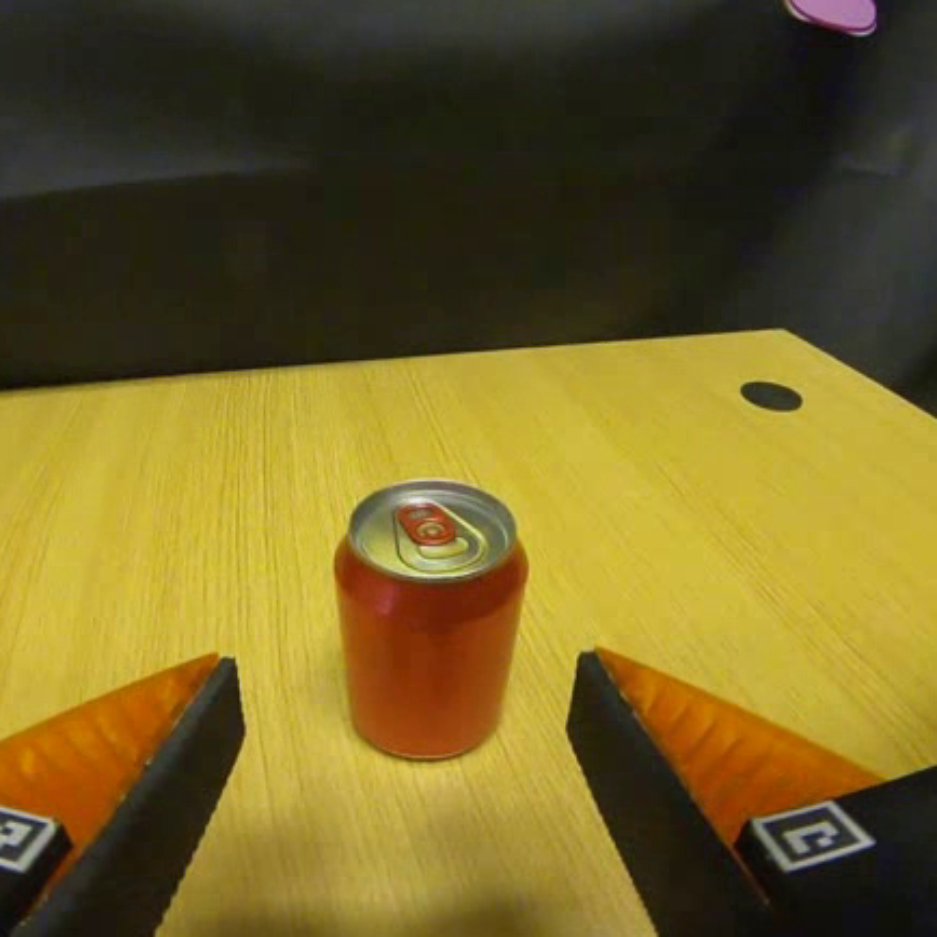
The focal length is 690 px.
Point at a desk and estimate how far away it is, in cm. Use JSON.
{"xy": [903, 551], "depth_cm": 33.9}
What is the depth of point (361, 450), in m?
0.44
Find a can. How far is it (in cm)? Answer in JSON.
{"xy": [432, 620], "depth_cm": 18.8}
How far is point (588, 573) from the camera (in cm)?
33.9
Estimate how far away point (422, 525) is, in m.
0.20
